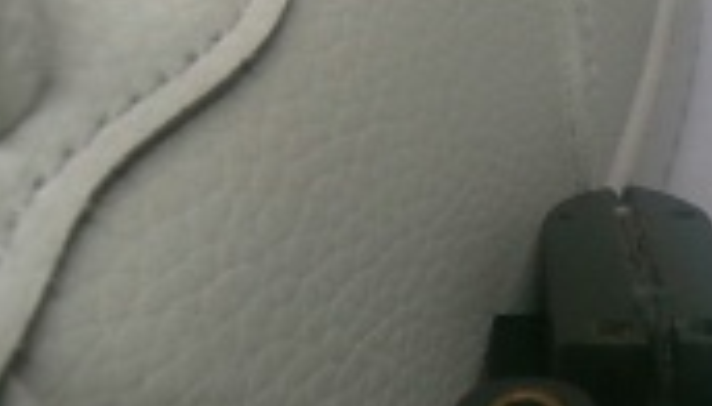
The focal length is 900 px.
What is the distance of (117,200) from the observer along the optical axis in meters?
0.072

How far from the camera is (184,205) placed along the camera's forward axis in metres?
0.073

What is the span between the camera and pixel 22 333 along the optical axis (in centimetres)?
8.1

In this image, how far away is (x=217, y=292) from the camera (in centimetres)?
7.3

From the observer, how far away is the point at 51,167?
82 mm

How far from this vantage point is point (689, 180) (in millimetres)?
142

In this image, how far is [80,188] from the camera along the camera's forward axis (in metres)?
0.081

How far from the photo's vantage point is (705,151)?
0.142m
